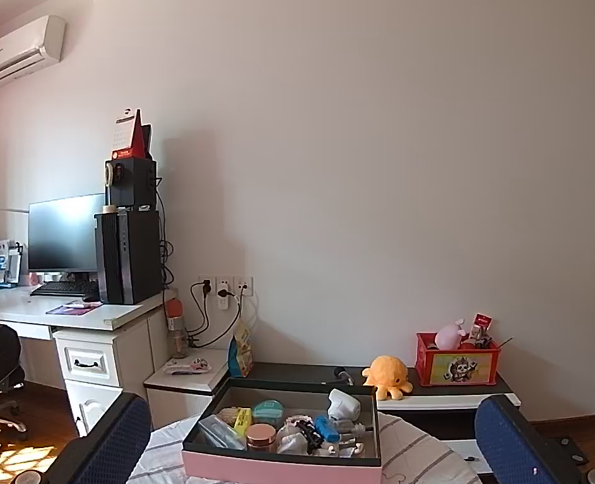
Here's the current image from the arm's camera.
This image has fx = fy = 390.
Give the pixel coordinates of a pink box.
(283,471)

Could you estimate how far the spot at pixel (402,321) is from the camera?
1.61 m

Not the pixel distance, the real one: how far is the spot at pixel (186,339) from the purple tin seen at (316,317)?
not in frame

